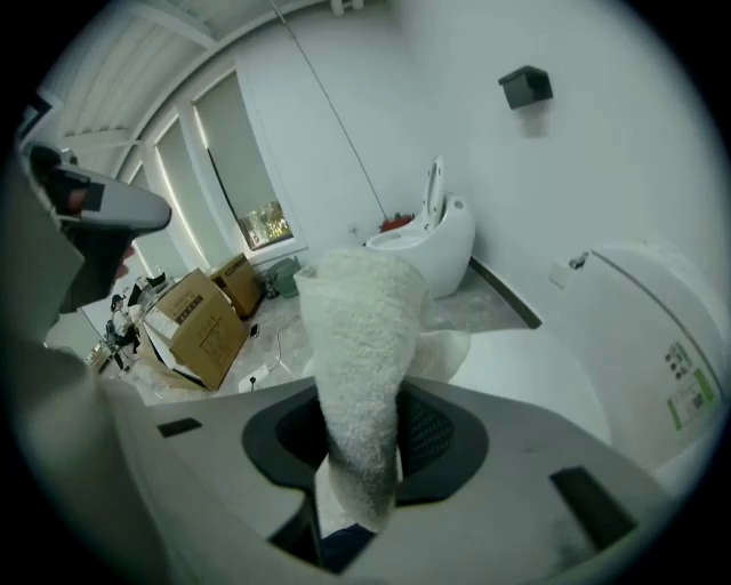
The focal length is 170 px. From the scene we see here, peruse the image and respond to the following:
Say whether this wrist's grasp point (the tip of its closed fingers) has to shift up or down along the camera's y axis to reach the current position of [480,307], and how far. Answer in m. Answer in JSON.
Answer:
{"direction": "down", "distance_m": 0.100}

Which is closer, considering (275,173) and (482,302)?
(482,302)

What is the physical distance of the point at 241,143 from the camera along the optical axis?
1359 mm

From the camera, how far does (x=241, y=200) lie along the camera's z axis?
1.749 meters

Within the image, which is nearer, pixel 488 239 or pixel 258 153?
pixel 488 239

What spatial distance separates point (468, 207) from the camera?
0.809m

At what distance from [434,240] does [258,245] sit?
226.0cm

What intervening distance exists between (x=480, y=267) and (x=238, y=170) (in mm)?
2697

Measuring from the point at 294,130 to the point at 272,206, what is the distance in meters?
0.890

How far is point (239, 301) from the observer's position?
1.478 meters

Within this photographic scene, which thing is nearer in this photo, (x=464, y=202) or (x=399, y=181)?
(x=464, y=202)

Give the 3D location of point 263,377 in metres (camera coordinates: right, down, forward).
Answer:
(-0.618, 0.581, 0.894)

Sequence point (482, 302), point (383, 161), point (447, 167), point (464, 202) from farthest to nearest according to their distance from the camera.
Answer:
point (383, 161) > point (447, 167) > point (482, 302) > point (464, 202)

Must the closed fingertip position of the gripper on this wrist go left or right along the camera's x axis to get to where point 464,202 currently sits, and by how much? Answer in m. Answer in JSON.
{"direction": "right", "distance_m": 0.549}

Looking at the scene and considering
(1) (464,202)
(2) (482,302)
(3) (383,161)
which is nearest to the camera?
(1) (464,202)

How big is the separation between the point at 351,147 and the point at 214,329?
74.51 inches

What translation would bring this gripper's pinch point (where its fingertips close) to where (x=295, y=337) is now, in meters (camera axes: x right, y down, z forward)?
(-0.492, 0.342, 1.068)

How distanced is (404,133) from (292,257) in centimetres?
173.6

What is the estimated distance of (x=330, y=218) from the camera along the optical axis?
172.8 cm

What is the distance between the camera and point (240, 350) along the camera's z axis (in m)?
1.183

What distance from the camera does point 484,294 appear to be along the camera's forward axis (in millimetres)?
1033

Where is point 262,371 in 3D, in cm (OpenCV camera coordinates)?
(-64.6, 56.4, 93.1)

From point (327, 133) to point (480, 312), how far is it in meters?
1.926

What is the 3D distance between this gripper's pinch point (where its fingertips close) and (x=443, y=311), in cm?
105.9

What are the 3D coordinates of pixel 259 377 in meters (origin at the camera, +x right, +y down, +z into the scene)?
(-0.643, 0.584, 0.893)

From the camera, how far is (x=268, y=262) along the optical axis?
6.319 ft

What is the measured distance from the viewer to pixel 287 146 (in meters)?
1.336
